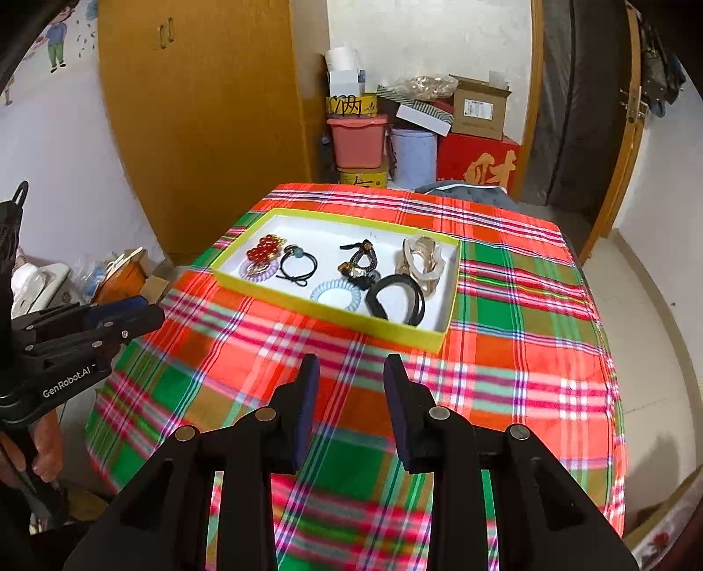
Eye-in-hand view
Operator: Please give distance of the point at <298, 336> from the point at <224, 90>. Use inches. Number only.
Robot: 30.2
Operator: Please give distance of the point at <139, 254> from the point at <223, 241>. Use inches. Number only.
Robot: 25.8
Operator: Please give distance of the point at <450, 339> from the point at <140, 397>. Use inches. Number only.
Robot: 13.3
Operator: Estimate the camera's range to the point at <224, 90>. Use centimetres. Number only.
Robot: 55.7
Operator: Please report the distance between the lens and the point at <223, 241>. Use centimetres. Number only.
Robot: 39.5
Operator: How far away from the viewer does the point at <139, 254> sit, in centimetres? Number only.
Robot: 74.7
